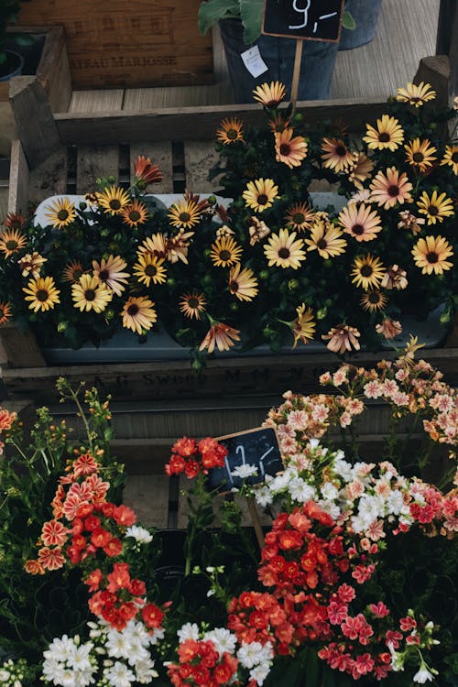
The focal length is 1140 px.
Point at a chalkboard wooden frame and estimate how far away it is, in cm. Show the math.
Location: (237, 481)
Edge pixels: (207, 488), (277, 436)
Apparent span = √((277 − 207)² + (488 − 436)²) = 87 px
True span ≈ 9.1 cm
Depth = focal length × true span ÷ apparent span = 1140 × 9.1 ÷ 87 = 119.2 cm
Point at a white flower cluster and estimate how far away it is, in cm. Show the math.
Location: (341, 490)
Edge pixels: (266, 475), (407, 503)
Apparent span = √((407 − 266)² + (503 − 475)²) = 144 px
True span ≈ 13.7 cm
Depth = focal length × true span ÷ apparent span = 1140 × 13.7 ÷ 144 = 108.5 cm
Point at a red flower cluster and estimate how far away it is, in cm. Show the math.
Location: (195, 456)
Edge pixels: (165, 466), (226, 449)
Apparent span = √((226 − 165)² + (466 − 449)²) = 63 px
True span ≈ 6.2 cm
Depth = focal length × true span ÷ apparent span = 1140 × 6.2 ÷ 63 = 112.2 cm
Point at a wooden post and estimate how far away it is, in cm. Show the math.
Location: (33, 119)
Edge pixels: (22, 76), (43, 160)
Apparent span = √((43 − 22)² + (160 − 76)²) = 87 px
True span ≈ 12.8 cm
Depth = focal length × true span ÷ apparent span = 1140 × 12.8 ÷ 87 = 167.7 cm
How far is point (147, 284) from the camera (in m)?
1.361
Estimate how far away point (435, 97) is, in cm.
159.4
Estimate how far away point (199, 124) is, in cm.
170.9
